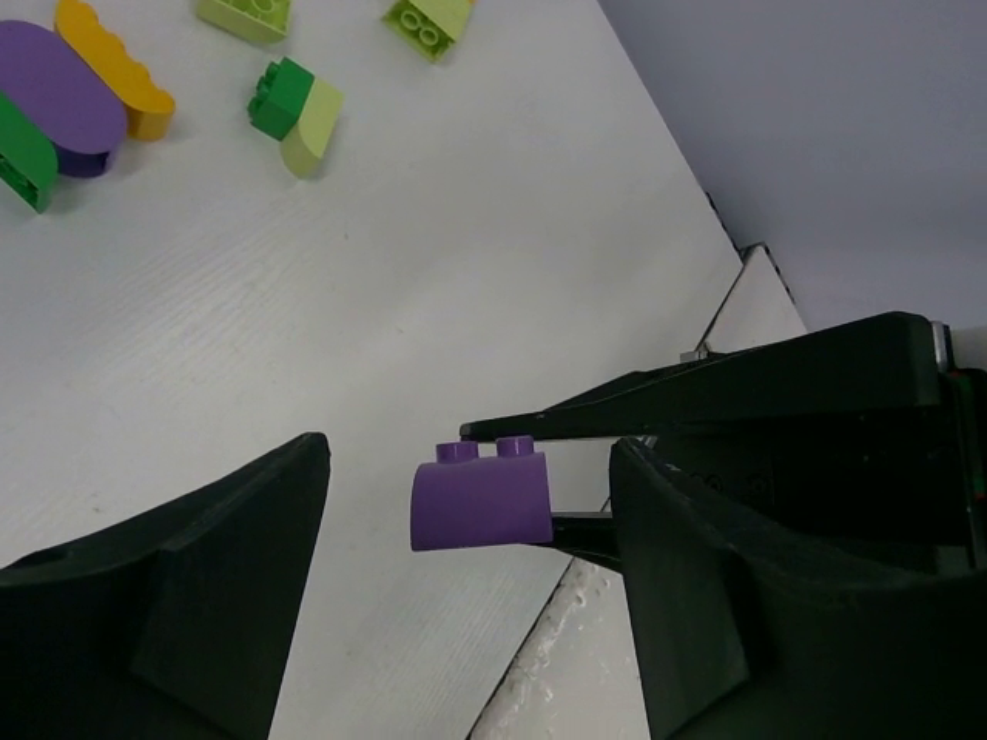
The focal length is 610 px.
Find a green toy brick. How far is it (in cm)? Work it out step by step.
Pixel: (275, 107)
Edges: (264, 129), (297, 63)
Apparent size = √((297 - 264)² + (129 - 63)²) = 74 px
Real size ≈ 4.1 cm
Distance = focal length · real size / apparent size = 610 · 4.1 / 74 = 33.8 cm
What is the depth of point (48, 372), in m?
0.277
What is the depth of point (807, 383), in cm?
14.7
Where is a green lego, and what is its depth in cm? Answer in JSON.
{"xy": [429, 23], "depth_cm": 41.3}
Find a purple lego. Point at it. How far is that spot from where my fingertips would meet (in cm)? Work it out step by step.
Where the fingertips would meet: pixel (464, 448), depth ≈ 14.9 cm
Purple lego: pixel (471, 500), depth ≈ 14.6 cm
Forward = object depth - fingertip depth = 14.6 - 14.9 = -0.3 cm
Right of the fingertips ≈ 0.2 cm
Down from the fingertips ≈ 1.2 cm
Distance = √(forward² + right² + down²) = √((-0.3)² + 0.2² + 1.2²) = 1.3 cm
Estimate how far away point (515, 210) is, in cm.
47.2
